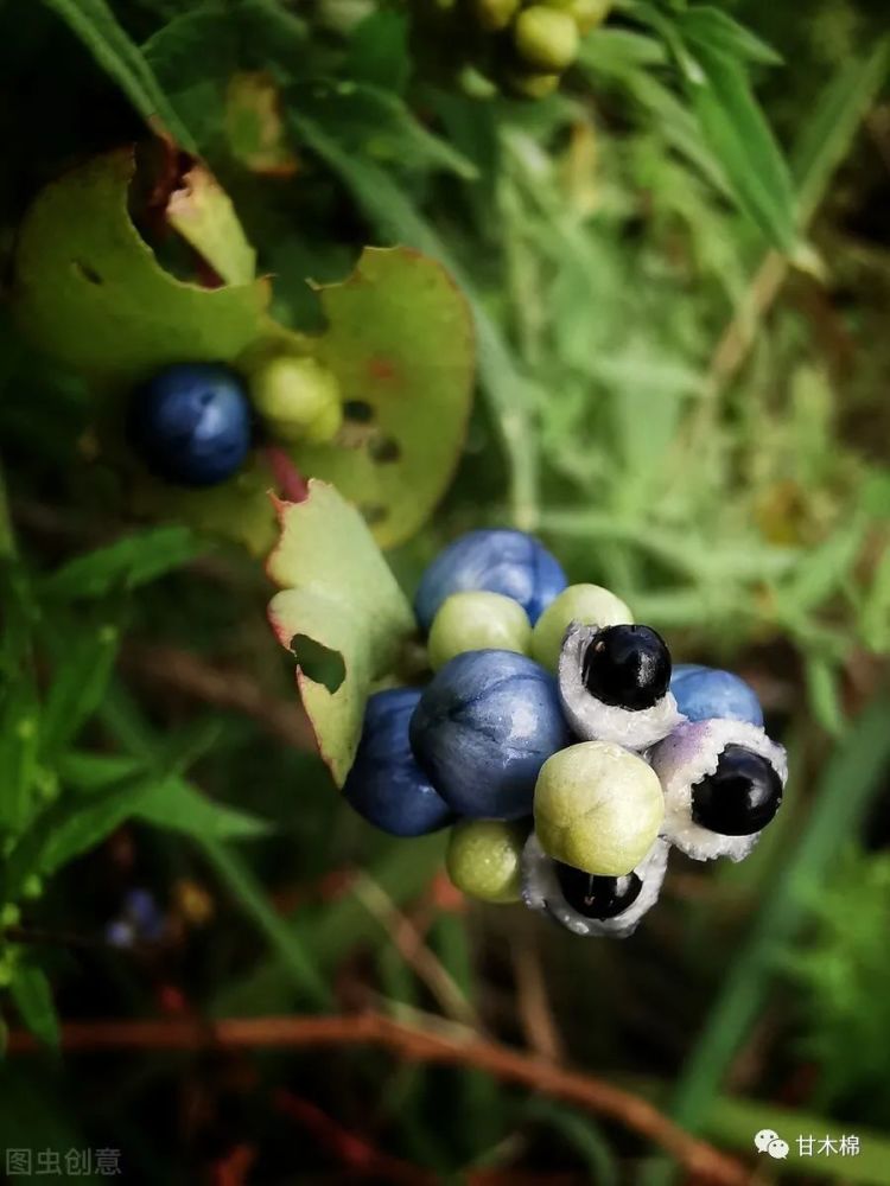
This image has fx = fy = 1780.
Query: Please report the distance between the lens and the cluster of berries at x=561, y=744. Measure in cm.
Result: 5.3
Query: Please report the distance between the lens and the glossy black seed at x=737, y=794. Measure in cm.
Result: 5.0
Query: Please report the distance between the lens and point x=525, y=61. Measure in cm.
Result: 6.6
